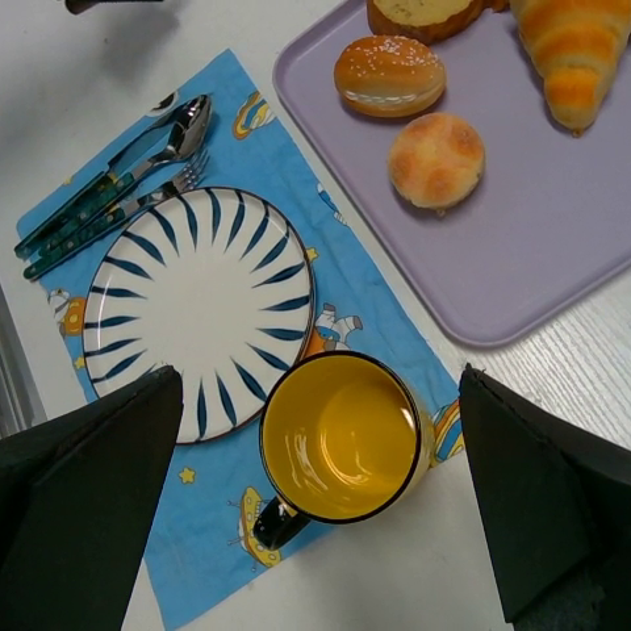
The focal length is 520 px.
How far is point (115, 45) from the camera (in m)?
0.514
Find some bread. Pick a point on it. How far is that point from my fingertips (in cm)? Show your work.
Where the fingertips would meet: pixel (320, 380), depth ≈ 14.9 cm
Bread: pixel (389, 75), depth ≈ 35.9 cm
Ahead = object depth − fingertip depth = 35.9 − 14.9 = 21.0 cm
Right of the fingertips ≈ 4.0 cm
Down from the fingertips ≈ -19.0 cm
Straight-line distance = √(ahead² + right² + down²) = √(21.0² + 4.0² + (-19.0)²) = 28.6 cm
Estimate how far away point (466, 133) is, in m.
0.339
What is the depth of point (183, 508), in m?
0.371
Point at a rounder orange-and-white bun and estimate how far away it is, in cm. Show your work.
Pixel: (437, 159)
Edges: (401, 196), (471, 126)
Size in the image = √((471 − 401)² + (196 − 126)²) = 99 px
Real size ≈ 6.4 cm
Depth = focal length × real size ÷ size in the image = 520 × 6.4 ÷ 99 = 33.6 cm
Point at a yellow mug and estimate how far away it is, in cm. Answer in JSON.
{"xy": [342, 437], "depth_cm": 33.8}
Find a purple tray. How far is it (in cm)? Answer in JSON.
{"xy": [579, 224], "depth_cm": 33.6}
